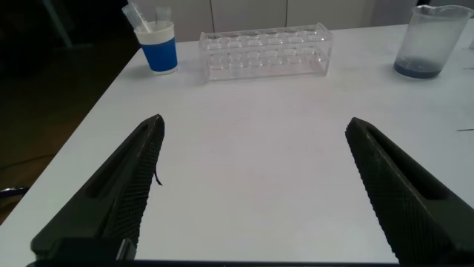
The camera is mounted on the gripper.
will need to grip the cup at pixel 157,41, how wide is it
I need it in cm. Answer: About 6.5 centimeters.
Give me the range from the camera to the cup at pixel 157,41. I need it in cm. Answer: Roughly 45.9 centimeters from the viewpoint.
